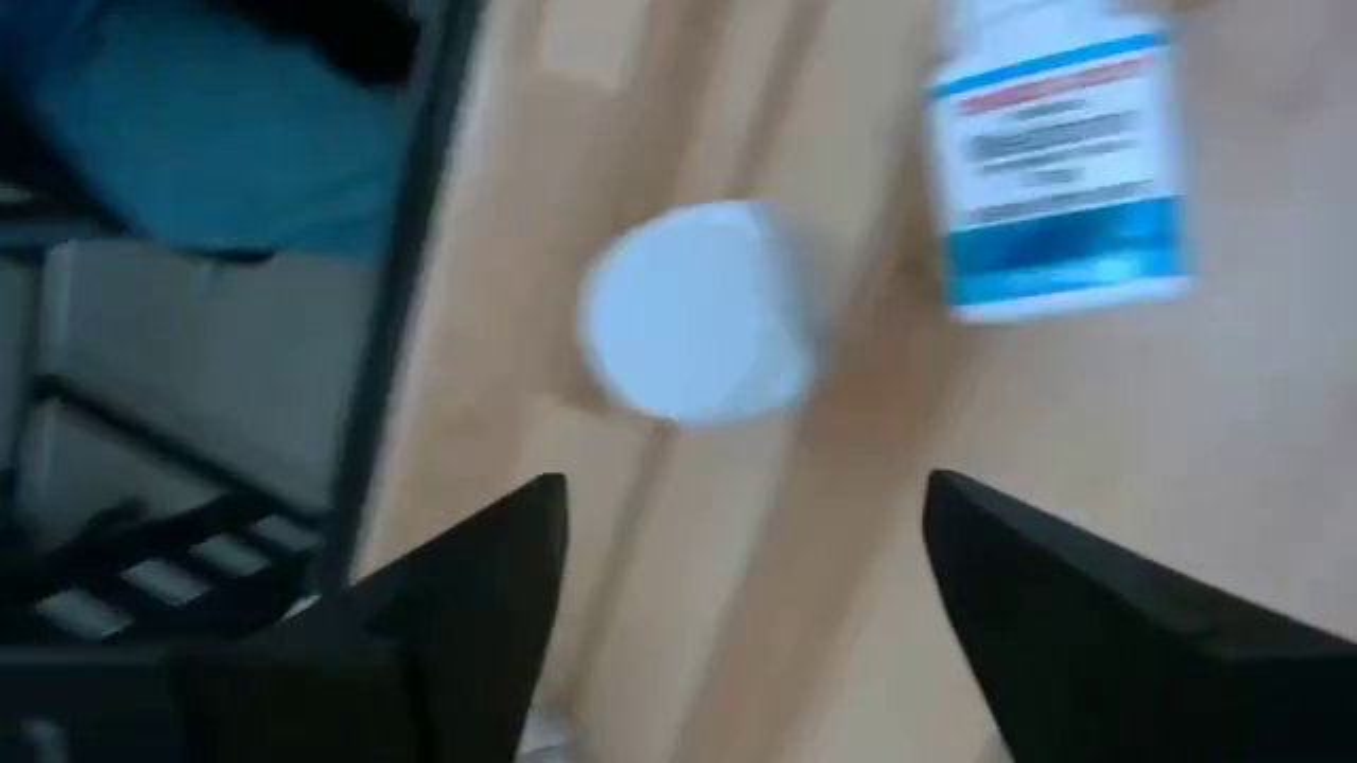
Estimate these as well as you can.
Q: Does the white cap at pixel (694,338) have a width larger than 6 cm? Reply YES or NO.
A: NO
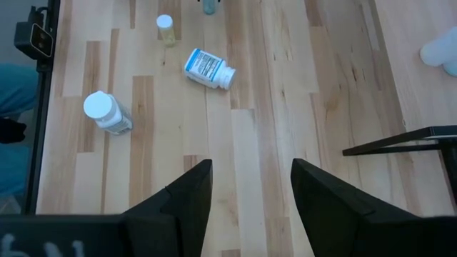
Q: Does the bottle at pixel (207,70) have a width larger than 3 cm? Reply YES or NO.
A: YES
